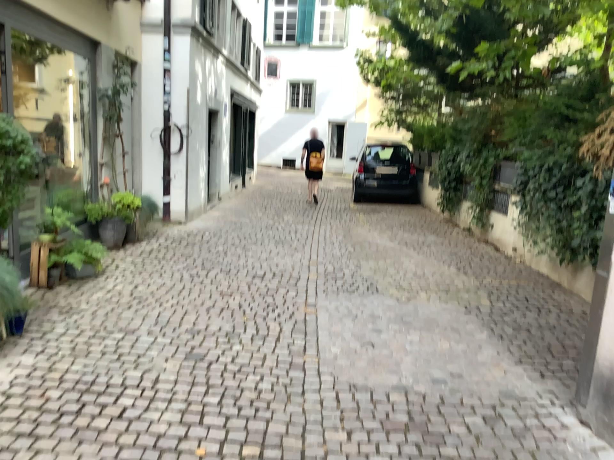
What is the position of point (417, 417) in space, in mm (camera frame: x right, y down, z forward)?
(620, 1004, 2732)

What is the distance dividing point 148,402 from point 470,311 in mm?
2995

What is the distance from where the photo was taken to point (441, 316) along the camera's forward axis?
439cm

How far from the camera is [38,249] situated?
4.33 m

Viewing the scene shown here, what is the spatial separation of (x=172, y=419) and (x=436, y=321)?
2477 mm

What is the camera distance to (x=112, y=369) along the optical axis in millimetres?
3020

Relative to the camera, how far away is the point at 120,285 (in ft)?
15.2

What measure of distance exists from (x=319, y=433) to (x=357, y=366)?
0.85 metres

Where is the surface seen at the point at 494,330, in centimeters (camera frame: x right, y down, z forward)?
(155, 81, 410)

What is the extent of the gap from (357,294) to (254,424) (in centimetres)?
248

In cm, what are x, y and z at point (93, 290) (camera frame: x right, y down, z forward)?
(-182, 52, 445)

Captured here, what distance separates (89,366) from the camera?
3.02 m

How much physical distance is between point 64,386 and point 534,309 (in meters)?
4.00

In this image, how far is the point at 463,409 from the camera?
111 inches

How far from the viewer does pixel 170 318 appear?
3922mm

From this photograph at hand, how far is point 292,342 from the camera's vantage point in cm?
365

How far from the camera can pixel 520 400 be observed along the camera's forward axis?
294 centimetres
